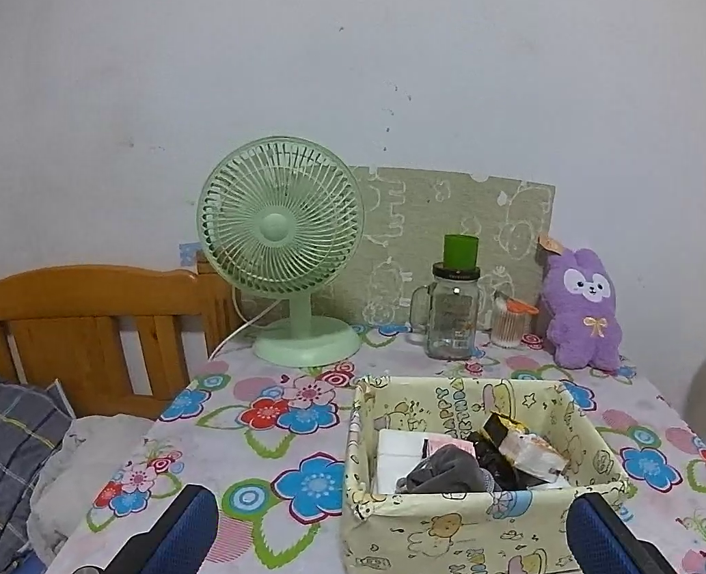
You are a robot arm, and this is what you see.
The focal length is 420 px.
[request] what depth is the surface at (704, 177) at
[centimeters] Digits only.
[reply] 62.3
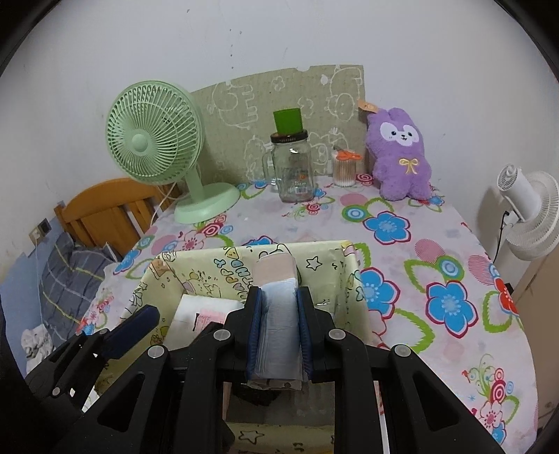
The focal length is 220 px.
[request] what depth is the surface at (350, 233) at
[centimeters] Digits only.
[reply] 33.3
